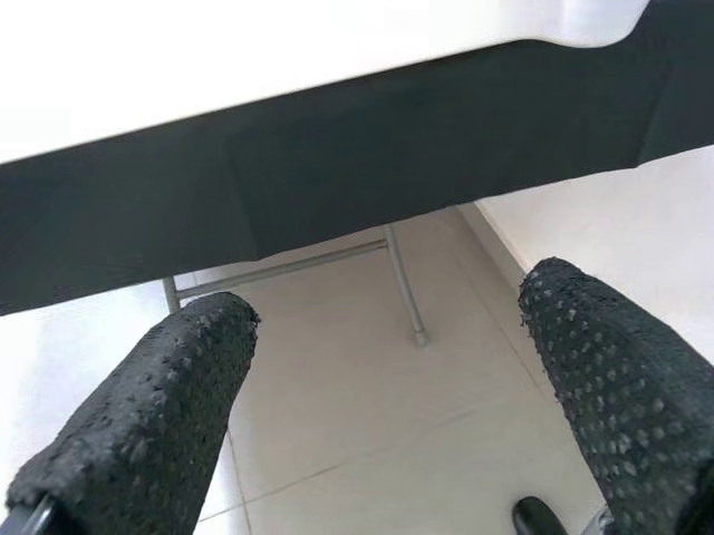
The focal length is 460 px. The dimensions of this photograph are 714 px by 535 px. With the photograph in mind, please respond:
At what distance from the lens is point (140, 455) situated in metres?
0.057

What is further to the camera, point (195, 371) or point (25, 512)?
point (195, 371)

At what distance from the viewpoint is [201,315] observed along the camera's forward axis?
81mm

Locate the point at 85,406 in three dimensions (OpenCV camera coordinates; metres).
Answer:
(-0.039, 0.020, 0.061)

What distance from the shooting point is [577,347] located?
0.078 meters

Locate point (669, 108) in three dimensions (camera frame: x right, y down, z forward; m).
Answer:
(0.244, -0.122, 0.358)

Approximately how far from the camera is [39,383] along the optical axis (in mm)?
916

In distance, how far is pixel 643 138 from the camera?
0.384 metres

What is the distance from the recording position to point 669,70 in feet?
1.062

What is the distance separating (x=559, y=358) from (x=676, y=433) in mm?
27

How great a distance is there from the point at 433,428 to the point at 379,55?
2.470 ft

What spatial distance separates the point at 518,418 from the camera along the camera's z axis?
86.0 cm

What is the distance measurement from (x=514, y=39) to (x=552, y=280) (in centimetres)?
23.1

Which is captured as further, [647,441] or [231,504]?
[231,504]

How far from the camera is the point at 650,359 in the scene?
6.4cm

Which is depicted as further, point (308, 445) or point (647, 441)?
point (308, 445)

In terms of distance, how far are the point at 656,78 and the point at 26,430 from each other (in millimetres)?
1139
